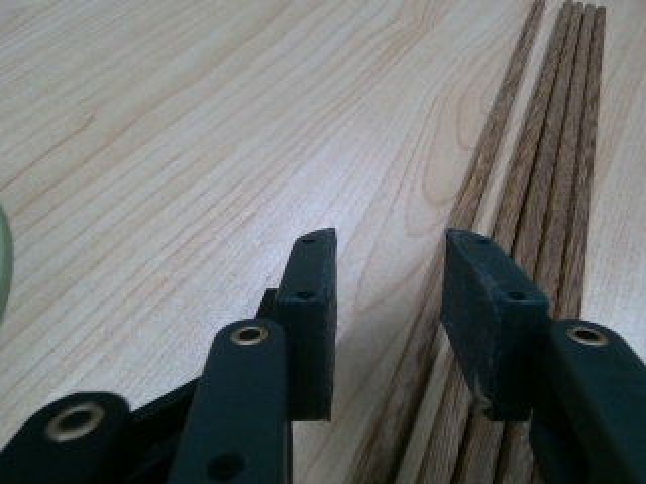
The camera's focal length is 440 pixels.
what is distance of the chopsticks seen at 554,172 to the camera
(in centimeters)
14.7 cm
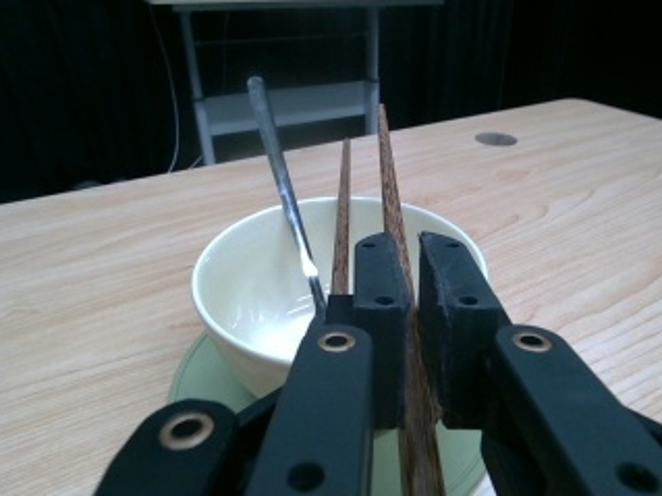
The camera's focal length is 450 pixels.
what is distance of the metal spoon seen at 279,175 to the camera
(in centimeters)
23.5 cm
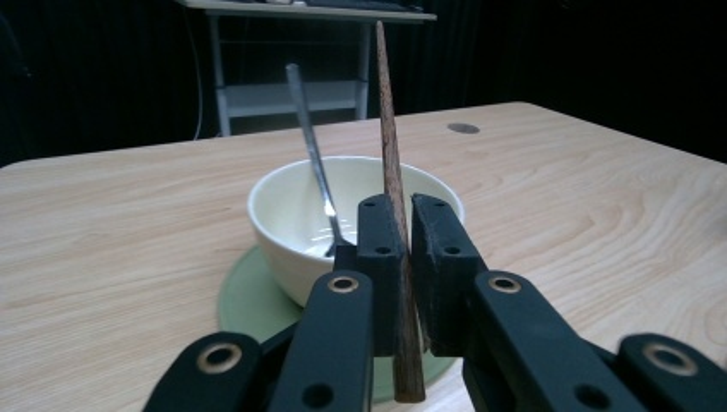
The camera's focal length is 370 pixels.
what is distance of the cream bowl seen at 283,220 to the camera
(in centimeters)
24.1 cm
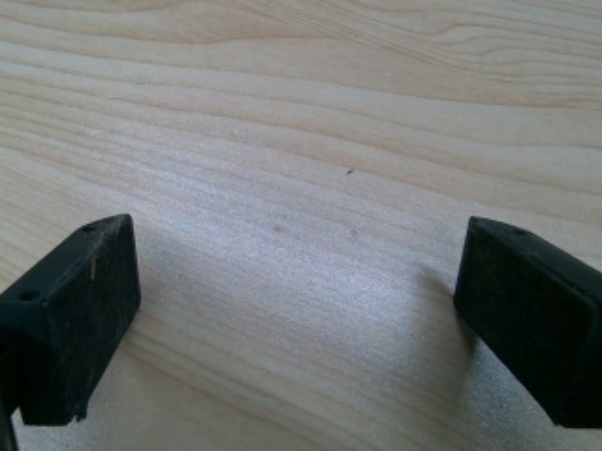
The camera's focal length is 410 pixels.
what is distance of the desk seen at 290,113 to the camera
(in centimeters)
13.0 cm
